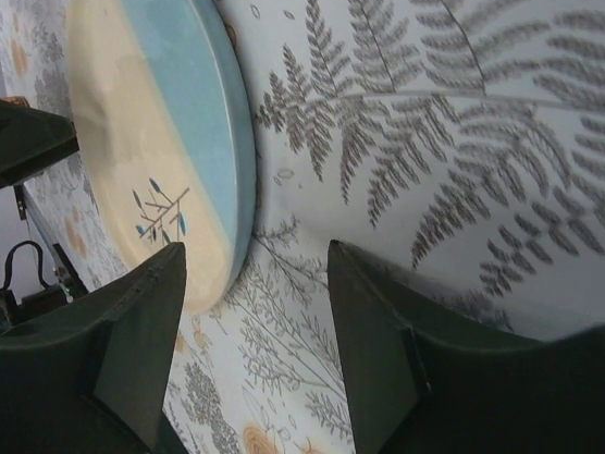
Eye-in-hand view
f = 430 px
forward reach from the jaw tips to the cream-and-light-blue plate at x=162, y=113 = 3.7 inches
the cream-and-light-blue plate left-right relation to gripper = Left
